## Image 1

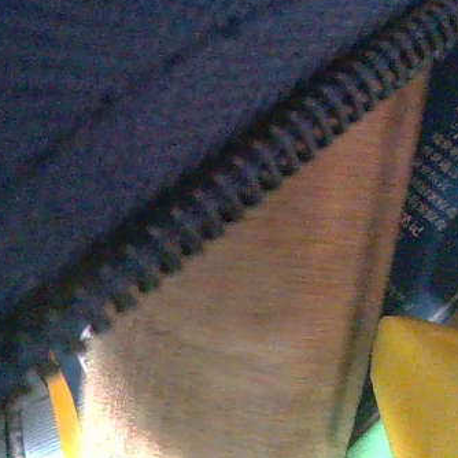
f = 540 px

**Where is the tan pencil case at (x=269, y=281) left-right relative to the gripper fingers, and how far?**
right 17 millimetres

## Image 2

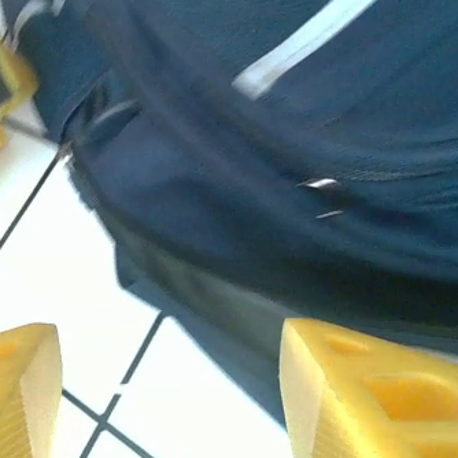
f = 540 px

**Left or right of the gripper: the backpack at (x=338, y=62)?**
right

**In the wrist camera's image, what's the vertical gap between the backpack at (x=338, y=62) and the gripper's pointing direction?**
up 33 millimetres

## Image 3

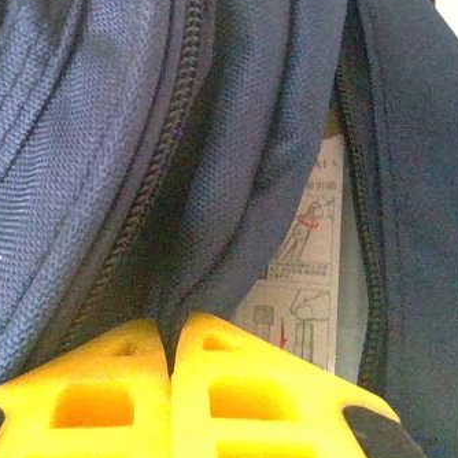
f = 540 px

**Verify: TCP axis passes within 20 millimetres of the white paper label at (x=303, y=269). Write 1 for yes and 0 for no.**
0

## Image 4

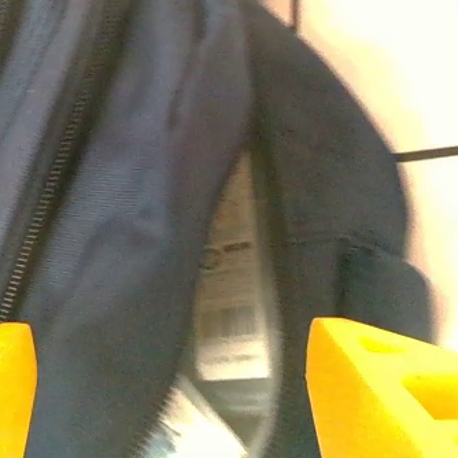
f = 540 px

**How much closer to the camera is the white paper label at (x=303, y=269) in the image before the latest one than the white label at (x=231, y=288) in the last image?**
43 millimetres

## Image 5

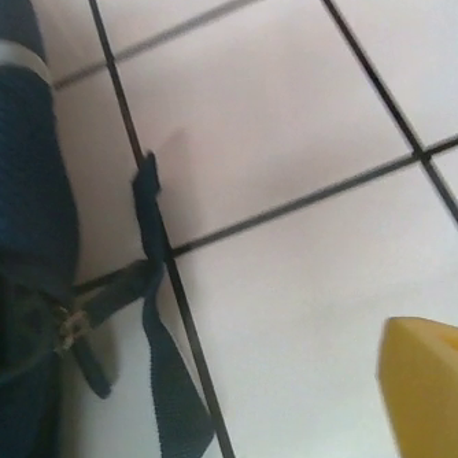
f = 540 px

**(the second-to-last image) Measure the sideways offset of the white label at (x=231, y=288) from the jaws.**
right 22 millimetres

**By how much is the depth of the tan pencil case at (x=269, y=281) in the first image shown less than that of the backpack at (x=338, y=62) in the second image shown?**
37 millimetres

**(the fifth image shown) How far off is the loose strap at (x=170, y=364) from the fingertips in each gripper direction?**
right 2 millimetres; down 72 millimetres; forward 61 millimetres

